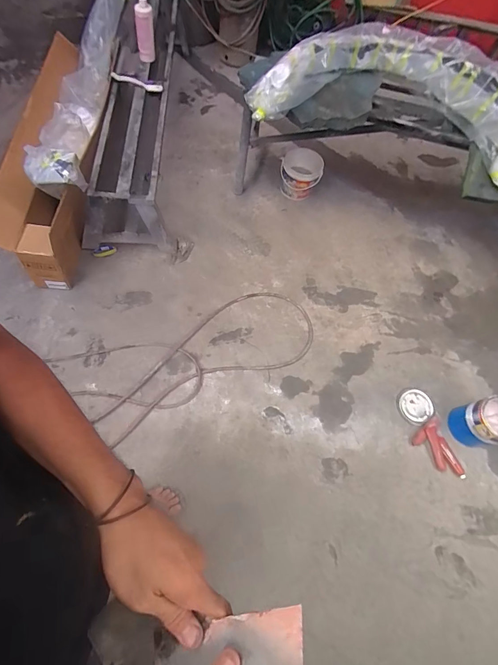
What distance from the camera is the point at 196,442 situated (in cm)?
130.1

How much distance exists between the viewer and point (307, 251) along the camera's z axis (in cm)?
163.4

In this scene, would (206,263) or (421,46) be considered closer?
(421,46)

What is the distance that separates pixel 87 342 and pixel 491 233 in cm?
183.3

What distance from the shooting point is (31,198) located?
119.0cm

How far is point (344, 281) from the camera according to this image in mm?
1609

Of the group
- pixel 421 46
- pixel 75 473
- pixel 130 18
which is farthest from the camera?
pixel 130 18

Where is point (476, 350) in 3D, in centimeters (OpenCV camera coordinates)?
(93.8, 7.0, 153.7)

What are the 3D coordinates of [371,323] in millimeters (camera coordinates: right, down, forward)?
(517, -43, 1556)

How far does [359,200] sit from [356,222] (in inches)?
4.87

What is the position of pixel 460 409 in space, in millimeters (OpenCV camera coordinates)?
(800, 291, 1414)

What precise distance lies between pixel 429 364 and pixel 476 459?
1.219ft

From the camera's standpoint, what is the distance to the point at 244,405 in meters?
1.392

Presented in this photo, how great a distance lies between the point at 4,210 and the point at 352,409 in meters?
1.475

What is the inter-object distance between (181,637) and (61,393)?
0.246 meters

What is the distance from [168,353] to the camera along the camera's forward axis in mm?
1414

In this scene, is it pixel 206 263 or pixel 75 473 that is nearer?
pixel 75 473

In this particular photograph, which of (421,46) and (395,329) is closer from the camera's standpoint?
(421,46)

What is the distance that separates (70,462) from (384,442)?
1283 mm

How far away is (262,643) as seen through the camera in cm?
30.0

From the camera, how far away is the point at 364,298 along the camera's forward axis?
1.590 m

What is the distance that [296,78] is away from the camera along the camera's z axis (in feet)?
3.668

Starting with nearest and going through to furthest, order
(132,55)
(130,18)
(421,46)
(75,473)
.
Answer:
(75,473) < (421,46) < (130,18) < (132,55)
